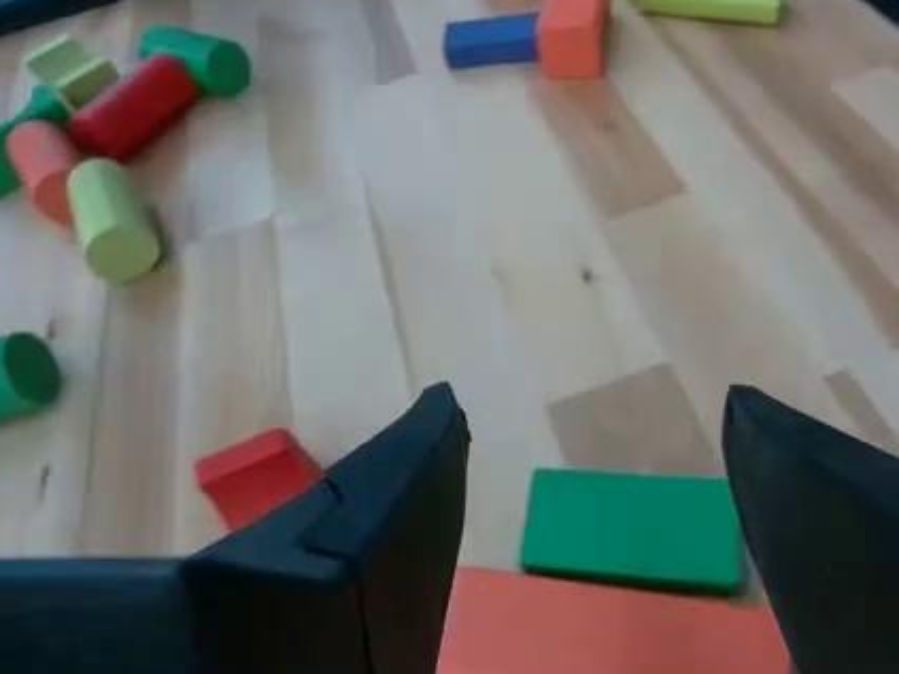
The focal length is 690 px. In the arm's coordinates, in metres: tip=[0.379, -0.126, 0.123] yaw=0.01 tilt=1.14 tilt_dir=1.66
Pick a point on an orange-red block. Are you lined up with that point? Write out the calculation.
Orange-red block: at (613, 628)
Going straight down, the gripper lands at: (633, 633)
Gap right in the picture ≈ -0.005 m
Gap up in the picture ≈ 0.002 m
Picture right, in the arm's axes = (cos(yaw), sin(yaw)) = (cos(0.01), sin(0.01)) = (1.000, 0.010)
Picture up, in the arm's axes = (-sin(yaw), cos(yaw)) = (-0.010, 1.000)
Move = gap right · picture right + gap up · picture up = -0.005 · (1.000, 0.010) + 0.002 · (-0.010, 1.000) = (-0.005, 0.002) m
Target = tip + move = (0.379, -0.126) + (-0.005, 0.002) = (0.374, -0.124) m
Distance to move = √((-0.005)² + 0.002²) = 0.005 m
Lined up (within 0.02 m)? 0.005 < 0.02, so yes
